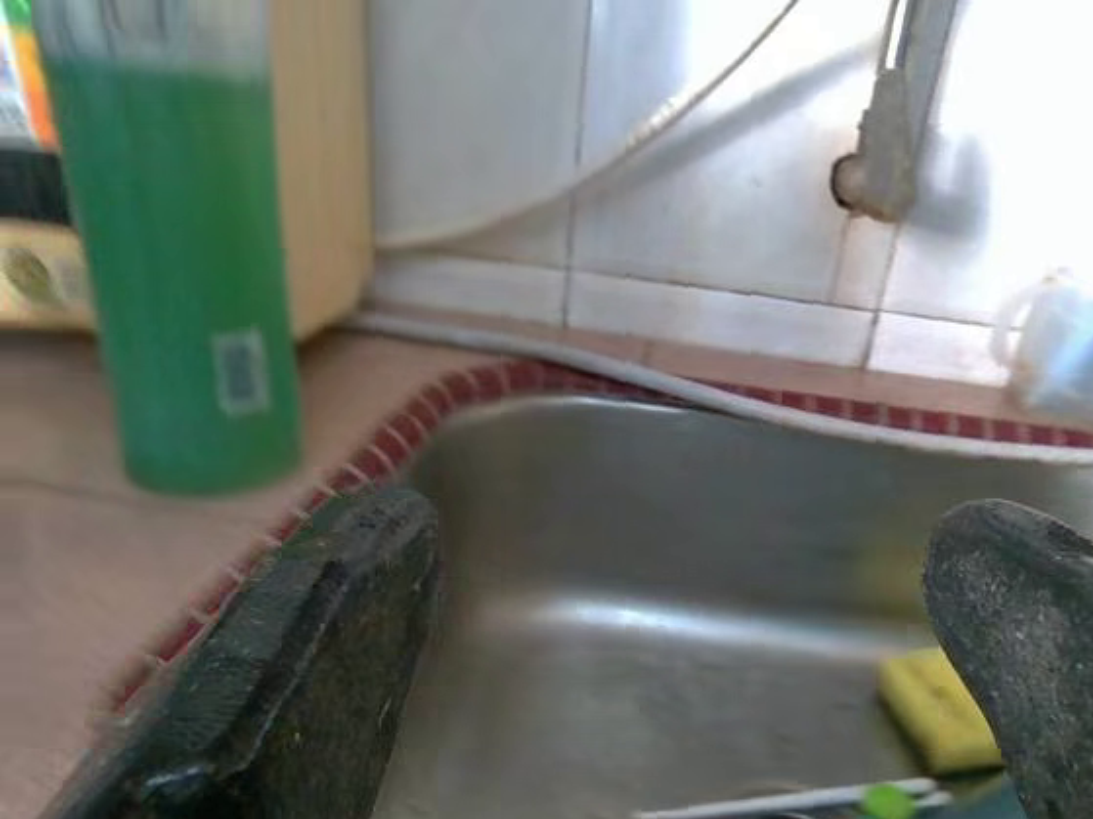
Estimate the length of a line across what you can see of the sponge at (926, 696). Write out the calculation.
Actual size: about 6.6 cm
Edges: (902, 657), (971, 768)
Size in the image = sqrt((971 - 902)^2 + (768 - 657)^2) = 131 px
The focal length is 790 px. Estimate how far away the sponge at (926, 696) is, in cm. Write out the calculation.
Distance = focal length * actual size / size in the image = 790 * 6.6 / 131 = 39.8 cm
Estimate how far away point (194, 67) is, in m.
0.224
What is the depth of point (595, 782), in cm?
38.3
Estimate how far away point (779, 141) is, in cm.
44.5
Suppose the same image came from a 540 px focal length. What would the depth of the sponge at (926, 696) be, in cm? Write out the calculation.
Distance = focal length * actual size / size in the image = 540 * 6.6 / 131 = 27.2 cm
